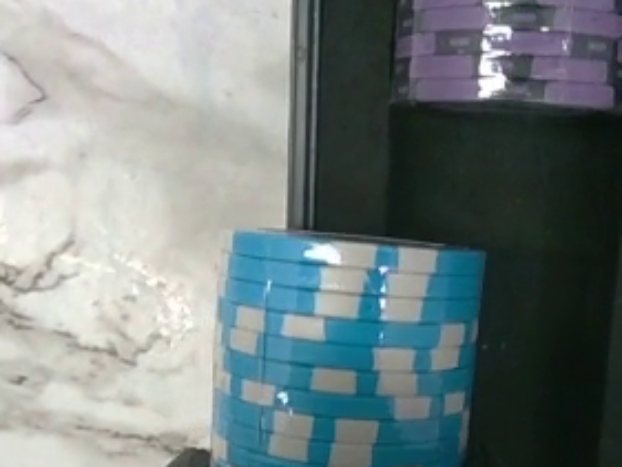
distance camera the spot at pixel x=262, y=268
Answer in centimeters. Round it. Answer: about 12 cm
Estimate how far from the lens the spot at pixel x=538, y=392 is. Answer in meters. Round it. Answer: about 0.16 m
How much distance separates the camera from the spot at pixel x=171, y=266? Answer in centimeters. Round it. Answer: about 22 cm
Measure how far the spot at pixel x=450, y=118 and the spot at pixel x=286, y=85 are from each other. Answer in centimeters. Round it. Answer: about 6 cm
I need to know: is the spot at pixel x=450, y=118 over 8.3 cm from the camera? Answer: yes
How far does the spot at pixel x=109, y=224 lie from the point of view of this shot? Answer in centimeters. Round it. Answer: about 23 cm
